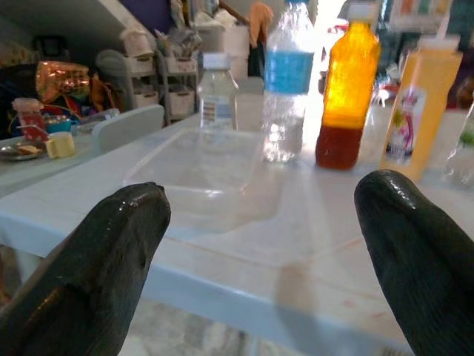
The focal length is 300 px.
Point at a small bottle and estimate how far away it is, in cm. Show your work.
Pixel: (218, 89)
Edge pixels: (218, 53), (218, 129)
Apparent span = 129 − 53 = 76 px
Real span ≈ 10.1 cm
Depth = focal length × real span / apparent span = 300 × 10.1 / 76 = 39.9 cm
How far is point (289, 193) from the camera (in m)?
0.347
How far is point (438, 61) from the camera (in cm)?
32.0
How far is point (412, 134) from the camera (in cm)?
35.1
